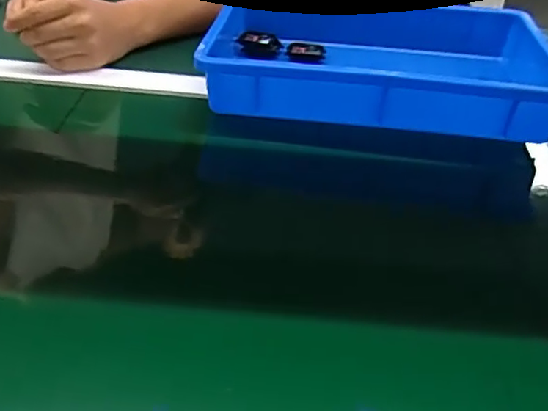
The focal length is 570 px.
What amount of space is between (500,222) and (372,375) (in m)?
0.505

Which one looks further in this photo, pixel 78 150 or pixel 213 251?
pixel 213 251

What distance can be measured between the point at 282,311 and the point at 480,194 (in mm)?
585

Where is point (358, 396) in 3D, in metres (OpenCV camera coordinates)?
(0.216, 0.490, 1.458)

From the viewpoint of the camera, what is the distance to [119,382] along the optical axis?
1.413 m

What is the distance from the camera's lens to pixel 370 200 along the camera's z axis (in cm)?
148.1

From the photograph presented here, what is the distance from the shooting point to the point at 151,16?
0.687m

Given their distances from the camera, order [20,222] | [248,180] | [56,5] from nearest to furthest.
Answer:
[56,5] < [20,222] < [248,180]

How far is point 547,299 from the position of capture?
4.073ft

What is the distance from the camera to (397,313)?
144.3cm

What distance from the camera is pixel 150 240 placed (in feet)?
4.654

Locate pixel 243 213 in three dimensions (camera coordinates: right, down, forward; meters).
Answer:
(-0.079, 0.020, 1.448)

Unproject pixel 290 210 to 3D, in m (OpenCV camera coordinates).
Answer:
(0.042, 0.012, 1.472)

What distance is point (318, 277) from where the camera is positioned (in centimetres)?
150.4

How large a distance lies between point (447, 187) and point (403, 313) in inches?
13.30

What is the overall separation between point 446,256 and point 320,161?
1.284 feet

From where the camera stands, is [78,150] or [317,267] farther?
[317,267]

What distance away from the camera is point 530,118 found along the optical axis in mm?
550

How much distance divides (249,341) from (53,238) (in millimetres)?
574

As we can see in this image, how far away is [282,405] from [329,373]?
0.491 ft

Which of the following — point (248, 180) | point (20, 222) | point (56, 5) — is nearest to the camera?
point (56, 5)

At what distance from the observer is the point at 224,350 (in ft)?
4.905

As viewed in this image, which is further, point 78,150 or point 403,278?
point 403,278
